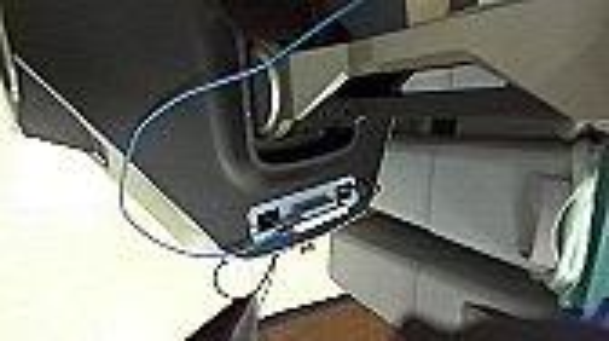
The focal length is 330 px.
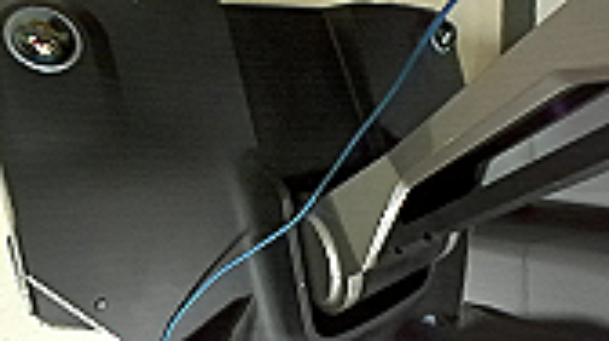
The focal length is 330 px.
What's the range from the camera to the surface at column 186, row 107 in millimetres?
336

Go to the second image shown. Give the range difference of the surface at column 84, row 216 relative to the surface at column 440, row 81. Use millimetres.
-259

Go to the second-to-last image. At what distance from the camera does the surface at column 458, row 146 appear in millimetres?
747

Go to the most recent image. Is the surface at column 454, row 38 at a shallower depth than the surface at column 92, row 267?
No.

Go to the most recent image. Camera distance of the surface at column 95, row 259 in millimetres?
289

